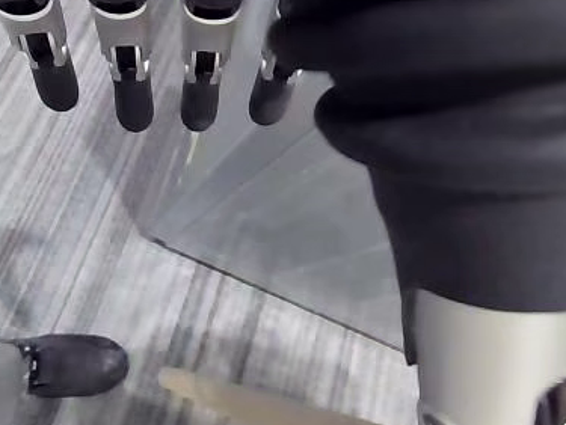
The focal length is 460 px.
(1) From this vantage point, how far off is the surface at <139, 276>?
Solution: 54.6cm
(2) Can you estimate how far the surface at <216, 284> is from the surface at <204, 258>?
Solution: 4.6cm
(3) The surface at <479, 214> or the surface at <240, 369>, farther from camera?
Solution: the surface at <240, 369>
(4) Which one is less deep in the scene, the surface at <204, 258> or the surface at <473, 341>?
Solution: the surface at <473, 341>
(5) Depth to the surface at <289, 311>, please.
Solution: 62.3cm
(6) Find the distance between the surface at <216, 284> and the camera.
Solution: 58.7cm
